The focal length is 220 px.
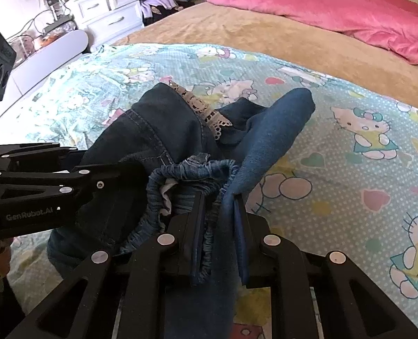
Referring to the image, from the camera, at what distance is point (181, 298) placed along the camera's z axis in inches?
4.32

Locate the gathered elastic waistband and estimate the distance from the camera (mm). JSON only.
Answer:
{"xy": [194, 169], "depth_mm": 136}

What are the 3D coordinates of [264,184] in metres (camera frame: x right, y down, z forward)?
(0.058, 0.017, 0.221)

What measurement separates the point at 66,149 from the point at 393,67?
0.640 metres

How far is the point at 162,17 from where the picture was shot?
4.629 ft

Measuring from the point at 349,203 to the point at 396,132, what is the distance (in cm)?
15.8

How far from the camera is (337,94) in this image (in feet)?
0.965

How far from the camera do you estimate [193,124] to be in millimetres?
168

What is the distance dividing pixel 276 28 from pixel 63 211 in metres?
0.729

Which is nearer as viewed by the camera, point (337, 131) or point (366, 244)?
point (366, 244)

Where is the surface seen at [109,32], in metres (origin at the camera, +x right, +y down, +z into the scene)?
(-0.763, -1.005, 1.247)

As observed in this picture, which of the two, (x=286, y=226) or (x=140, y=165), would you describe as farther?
(x=286, y=226)

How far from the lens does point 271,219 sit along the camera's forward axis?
19.5 cm

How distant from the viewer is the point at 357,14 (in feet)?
1.369

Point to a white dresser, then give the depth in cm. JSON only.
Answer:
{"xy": [108, 9], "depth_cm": 114.0}

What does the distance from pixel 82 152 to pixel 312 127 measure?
267 mm

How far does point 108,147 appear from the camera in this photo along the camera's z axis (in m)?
0.155

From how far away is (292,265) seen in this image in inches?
2.53

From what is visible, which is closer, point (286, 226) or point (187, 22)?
point (286, 226)
